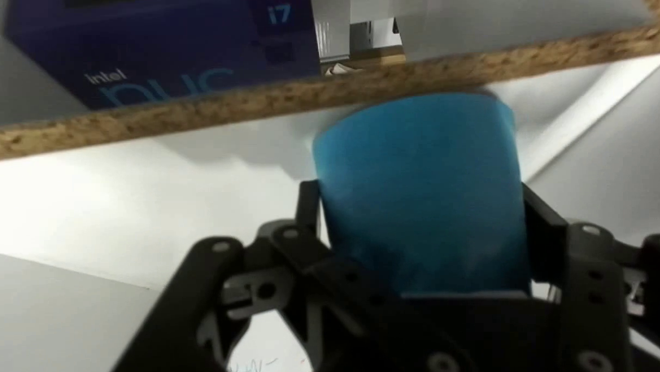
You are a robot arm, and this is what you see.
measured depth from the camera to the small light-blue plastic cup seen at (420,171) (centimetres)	11.9
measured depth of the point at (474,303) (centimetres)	9.1
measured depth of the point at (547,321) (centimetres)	8.6
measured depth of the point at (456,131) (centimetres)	12.0
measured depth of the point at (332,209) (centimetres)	13.6
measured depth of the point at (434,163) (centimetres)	11.9
